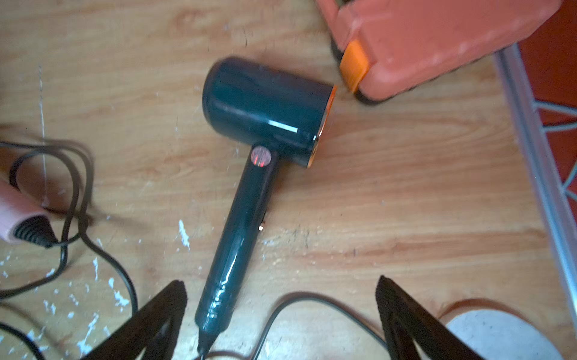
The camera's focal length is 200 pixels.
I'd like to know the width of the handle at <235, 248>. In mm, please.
30
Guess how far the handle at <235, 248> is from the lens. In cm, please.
17.9
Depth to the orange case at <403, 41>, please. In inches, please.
7.3
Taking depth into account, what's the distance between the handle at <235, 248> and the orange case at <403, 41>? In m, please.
0.233
